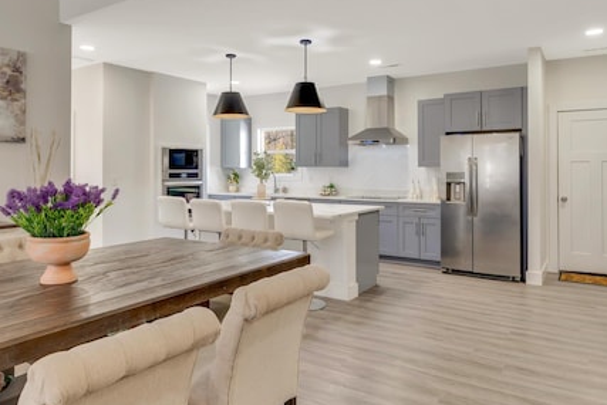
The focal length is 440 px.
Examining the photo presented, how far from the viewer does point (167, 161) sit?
20.9ft

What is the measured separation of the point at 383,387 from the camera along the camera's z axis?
2751mm

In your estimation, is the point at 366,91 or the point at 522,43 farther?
the point at 366,91

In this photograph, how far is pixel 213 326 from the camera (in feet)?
4.08

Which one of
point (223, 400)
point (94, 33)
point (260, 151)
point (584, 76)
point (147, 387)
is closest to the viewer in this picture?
point (147, 387)

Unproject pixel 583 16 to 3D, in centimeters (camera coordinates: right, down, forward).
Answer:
(250, -167, 382)

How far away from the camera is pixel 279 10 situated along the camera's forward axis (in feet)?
12.2

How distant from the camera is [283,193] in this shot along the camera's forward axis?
7608 mm

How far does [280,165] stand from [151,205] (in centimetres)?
237

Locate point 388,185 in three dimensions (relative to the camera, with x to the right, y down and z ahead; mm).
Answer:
(1321, -278, 6848)

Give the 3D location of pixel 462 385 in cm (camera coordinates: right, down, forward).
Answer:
(96, 109, 275)

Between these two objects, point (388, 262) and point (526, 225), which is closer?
point (526, 225)

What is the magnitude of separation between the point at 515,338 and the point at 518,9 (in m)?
2.72

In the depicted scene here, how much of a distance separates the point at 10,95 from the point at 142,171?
2539 mm

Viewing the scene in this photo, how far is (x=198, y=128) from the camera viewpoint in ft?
22.7

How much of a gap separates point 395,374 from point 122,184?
14.4 feet

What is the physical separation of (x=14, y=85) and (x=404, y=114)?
4.96 metres

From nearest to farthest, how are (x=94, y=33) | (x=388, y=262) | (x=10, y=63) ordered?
(x=10, y=63), (x=94, y=33), (x=388, y=262)

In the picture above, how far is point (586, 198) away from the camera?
17.7ft

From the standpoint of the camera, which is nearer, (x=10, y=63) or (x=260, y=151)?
(x=10, y=63)

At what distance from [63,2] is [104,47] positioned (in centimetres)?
94

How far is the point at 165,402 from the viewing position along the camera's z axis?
49.5 inches

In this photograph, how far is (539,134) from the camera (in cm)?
499
